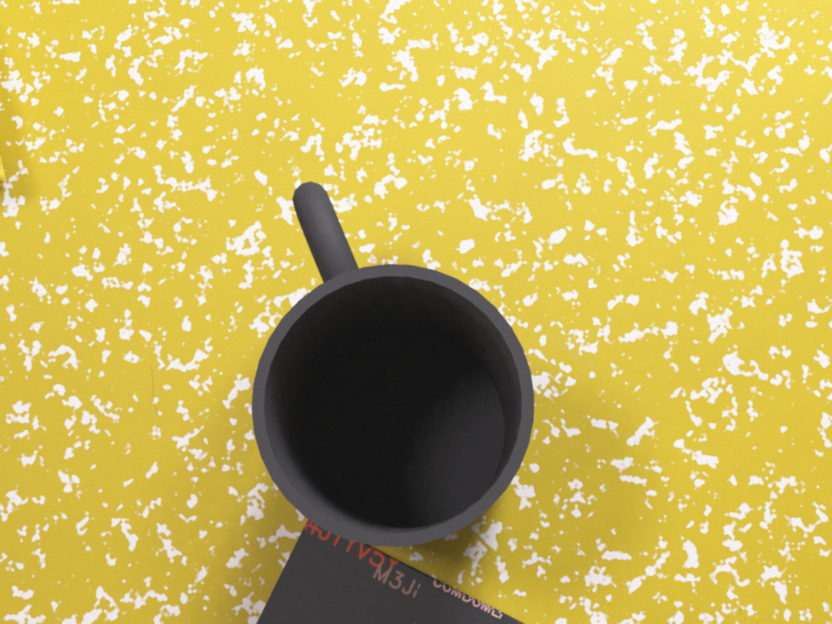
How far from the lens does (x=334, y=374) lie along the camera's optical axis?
1.177 ft

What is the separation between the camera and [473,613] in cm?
33.8

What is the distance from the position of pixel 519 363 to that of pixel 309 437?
10.5 cm

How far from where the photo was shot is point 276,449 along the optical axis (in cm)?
27.5

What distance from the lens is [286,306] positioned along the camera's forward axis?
36.7cm

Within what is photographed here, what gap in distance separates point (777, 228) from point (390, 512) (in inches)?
6.12

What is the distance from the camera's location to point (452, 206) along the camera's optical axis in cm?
37.1

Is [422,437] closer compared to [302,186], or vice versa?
[302,186]

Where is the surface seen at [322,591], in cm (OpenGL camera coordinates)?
(-2.8, -8.5, -34.1)

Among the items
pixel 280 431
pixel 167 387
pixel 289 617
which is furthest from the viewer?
pixel 167 387

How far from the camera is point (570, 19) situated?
0.382 metres

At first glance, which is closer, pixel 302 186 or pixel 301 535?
pixel 302 186

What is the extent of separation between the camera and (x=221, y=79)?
1.252 feet

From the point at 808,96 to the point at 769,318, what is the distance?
0.251 feet

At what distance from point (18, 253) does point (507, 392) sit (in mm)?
173

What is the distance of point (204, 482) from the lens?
35.8cm

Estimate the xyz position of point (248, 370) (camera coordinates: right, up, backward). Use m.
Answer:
(-0.054, -0.019, -0.364)
